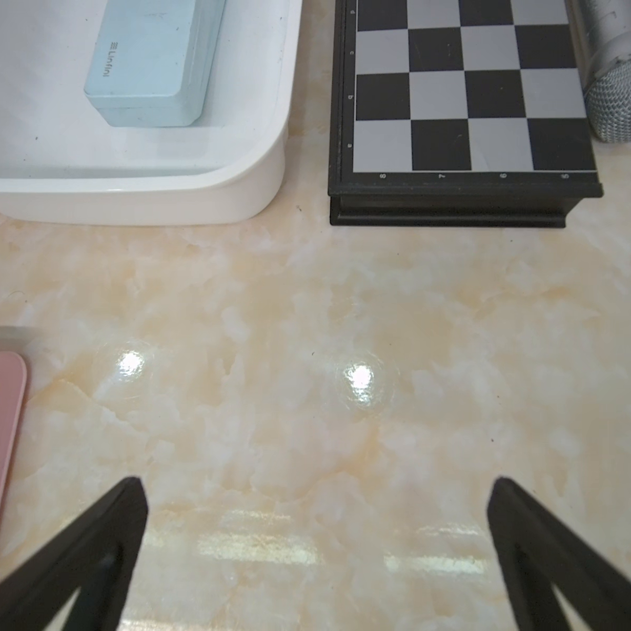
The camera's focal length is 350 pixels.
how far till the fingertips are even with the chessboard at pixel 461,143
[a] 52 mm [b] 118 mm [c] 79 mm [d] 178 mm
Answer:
d
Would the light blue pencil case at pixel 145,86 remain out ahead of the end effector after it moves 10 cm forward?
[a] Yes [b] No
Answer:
a
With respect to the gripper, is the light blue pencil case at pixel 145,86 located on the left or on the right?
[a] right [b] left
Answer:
b
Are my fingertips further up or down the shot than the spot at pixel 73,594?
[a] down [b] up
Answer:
b
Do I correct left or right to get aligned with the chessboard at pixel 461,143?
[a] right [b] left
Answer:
a
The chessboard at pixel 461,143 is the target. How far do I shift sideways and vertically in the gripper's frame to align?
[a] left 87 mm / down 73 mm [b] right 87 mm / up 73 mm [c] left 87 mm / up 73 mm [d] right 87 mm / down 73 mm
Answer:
b
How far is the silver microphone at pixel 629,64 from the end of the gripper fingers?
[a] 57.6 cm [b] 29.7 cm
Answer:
b
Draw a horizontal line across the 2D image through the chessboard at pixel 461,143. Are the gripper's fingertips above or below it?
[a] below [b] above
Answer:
a
